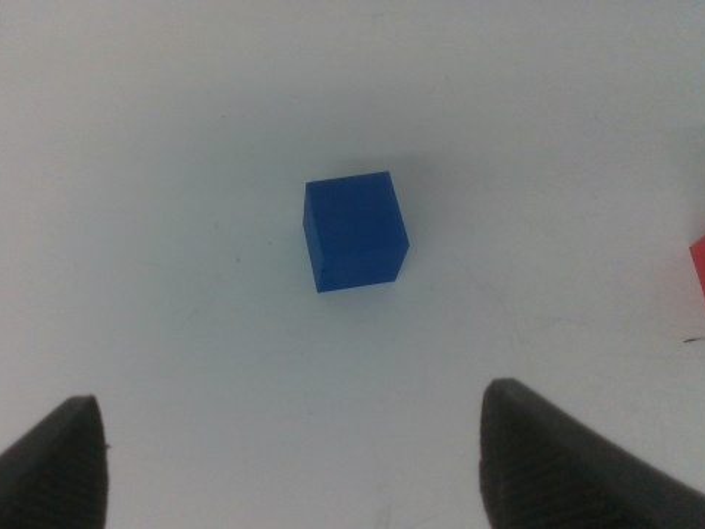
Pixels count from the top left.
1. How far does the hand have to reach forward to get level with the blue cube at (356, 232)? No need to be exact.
approximately 24 cm
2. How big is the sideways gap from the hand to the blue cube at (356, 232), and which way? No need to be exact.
right 4 cm
